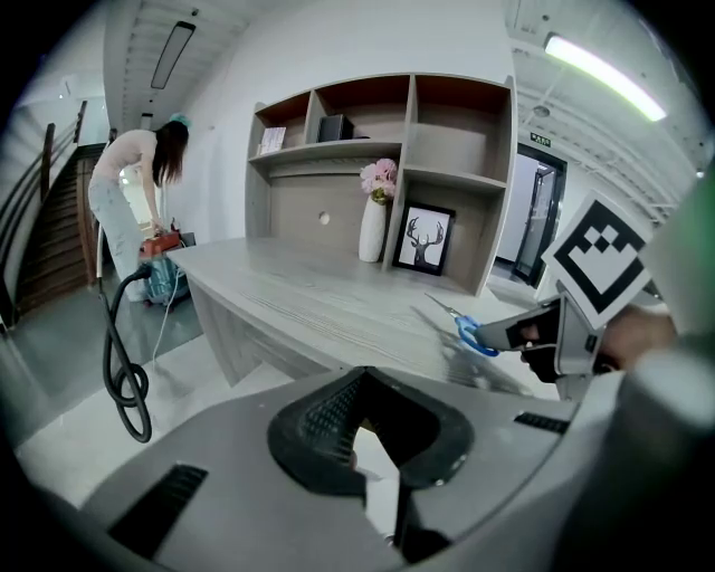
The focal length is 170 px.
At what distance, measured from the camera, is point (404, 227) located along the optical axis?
488 mm

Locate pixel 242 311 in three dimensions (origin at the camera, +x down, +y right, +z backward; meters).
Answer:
(0.037, -0.170, -0.214)

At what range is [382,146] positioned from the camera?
366 mm

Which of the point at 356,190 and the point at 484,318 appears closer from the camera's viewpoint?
the point at 484,318

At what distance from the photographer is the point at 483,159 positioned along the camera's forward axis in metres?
0.35

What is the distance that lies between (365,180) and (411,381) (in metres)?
0.47

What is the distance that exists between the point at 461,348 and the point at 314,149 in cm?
61.1

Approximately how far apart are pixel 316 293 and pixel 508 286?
3.17 metres

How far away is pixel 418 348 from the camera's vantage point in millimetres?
195

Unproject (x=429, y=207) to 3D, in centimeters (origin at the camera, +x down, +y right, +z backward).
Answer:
(-23.4, 20.5, -45.6)

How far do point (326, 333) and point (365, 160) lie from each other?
21.26 inches

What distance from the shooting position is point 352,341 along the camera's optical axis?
193mm

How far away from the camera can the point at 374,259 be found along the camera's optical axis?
51.9cm

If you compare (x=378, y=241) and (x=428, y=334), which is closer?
(x=428, y=334)

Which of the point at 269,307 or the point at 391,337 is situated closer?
the point at 391,337

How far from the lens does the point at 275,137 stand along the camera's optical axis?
50.1 centimetres

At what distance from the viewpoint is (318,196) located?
59.6 cm
